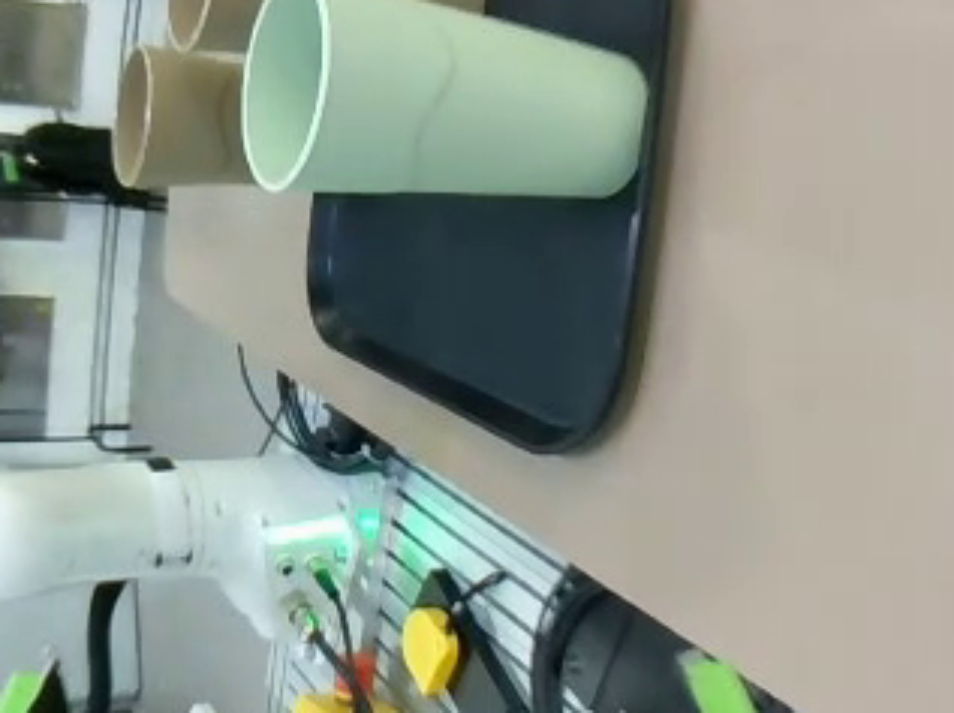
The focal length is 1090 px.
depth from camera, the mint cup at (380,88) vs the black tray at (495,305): closer
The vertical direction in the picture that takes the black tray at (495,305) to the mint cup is up.
